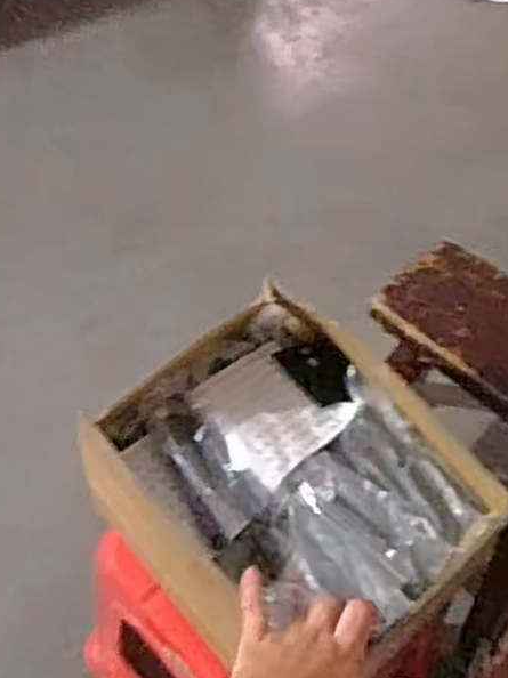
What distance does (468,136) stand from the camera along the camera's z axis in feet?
7.081

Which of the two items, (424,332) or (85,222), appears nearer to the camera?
(424,332)

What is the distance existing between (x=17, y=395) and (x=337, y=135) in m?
1.039

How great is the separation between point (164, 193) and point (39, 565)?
40.23 inches

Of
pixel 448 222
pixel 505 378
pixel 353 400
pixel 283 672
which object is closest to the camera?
pixel 283 672

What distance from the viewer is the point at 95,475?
803 mm

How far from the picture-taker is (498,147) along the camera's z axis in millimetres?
2137

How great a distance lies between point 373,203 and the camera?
212.9cm

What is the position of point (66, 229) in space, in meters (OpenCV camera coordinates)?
(-0.500, -0.291, 2.211)

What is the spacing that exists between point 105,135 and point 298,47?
0.727m

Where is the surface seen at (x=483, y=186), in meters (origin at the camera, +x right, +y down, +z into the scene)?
(0.564, -0.378, 2.116)

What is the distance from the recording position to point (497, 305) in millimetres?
1062

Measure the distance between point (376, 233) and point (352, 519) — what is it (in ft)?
4.764

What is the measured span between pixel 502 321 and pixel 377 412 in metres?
0.315

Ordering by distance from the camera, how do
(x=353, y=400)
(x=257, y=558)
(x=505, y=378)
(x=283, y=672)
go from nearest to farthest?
(x=283, y=672) < (x=257, y=558) < (x=353, y=400) < (x=505, y=378)

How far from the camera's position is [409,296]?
1076mm

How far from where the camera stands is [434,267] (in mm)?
1113

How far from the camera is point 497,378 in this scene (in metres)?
1.038

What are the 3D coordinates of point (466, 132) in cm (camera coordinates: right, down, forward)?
(53.6, -52.3, 216.2)

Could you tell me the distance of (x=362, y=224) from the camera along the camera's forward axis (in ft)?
6.983

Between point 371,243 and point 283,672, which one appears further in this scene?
point 371,243

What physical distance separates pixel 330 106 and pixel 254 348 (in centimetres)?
146.0
